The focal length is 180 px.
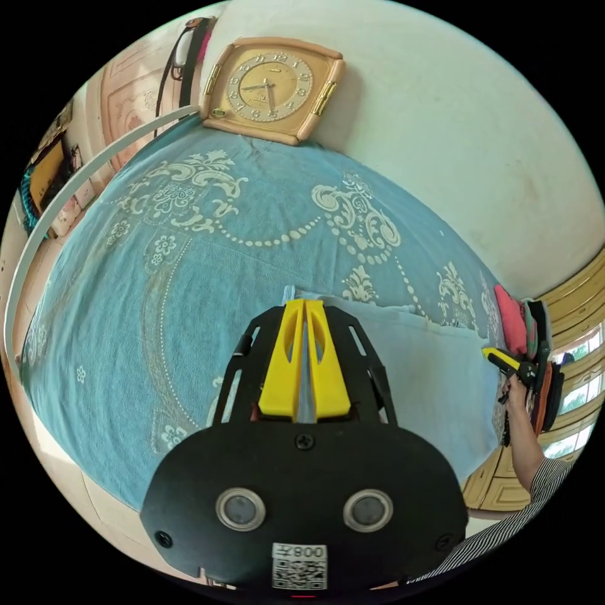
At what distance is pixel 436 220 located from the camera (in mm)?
690

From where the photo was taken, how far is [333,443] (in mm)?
47

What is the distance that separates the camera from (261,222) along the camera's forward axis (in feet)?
1.145

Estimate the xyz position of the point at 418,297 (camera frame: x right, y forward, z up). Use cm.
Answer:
(31.9, 44.0, 2.5)

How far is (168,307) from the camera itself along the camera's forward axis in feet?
0.776

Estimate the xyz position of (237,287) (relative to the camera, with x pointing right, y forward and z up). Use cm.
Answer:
(-11.7, 28.9, 3.3)

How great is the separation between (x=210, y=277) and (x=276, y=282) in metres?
0.119

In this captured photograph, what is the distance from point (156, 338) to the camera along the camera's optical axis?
0.215 meters

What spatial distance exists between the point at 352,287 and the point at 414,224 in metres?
0.473

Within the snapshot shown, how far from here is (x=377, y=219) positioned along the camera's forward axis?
0.492m

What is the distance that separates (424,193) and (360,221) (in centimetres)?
60.3

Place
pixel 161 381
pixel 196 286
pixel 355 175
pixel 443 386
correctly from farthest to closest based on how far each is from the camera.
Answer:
pixel 355 175
pixel 443 386
pixel 196 286
pixel 161 381

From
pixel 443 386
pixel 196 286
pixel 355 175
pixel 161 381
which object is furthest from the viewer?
pixel 355 175

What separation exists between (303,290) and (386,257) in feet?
0.897

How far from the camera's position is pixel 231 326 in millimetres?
264

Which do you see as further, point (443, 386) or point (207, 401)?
point (443, 386)

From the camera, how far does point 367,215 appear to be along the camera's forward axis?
480 mm

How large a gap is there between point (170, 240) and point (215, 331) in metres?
0.209

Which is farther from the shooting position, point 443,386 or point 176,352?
point 443,386

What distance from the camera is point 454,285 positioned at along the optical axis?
0.547m

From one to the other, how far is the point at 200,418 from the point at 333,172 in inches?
29.51

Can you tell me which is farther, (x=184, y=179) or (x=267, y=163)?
(x=267, y=163)

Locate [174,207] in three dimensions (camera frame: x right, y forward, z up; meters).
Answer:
(-0.296, 0.294, 0.224)
